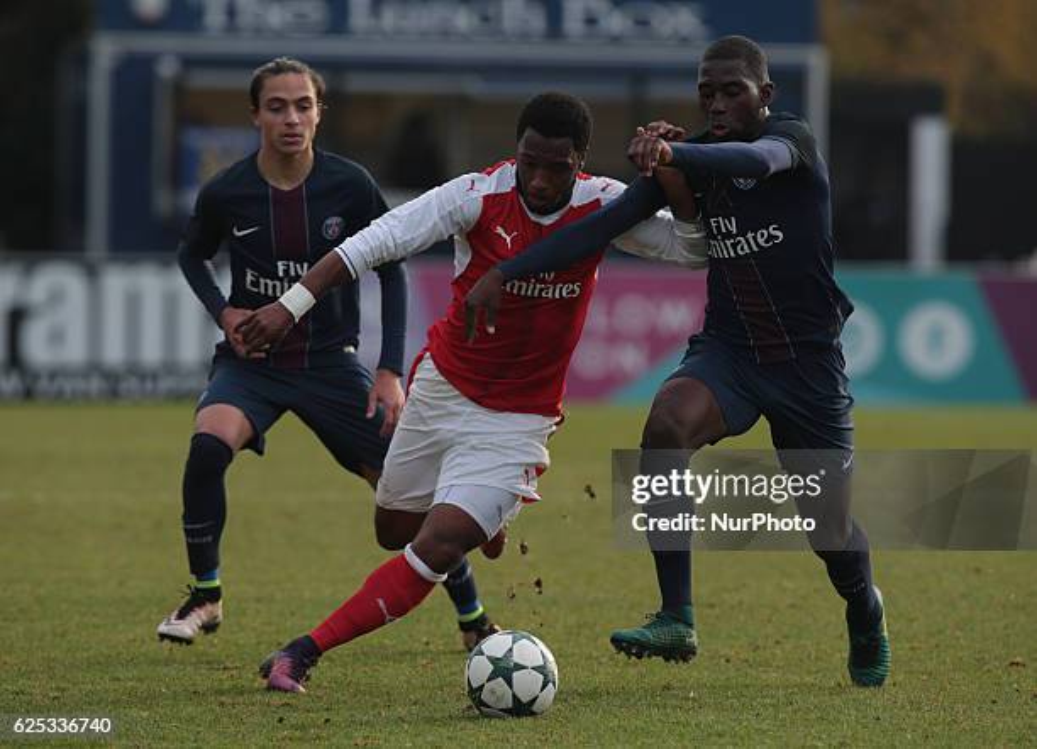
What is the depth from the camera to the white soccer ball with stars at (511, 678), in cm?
1338.3
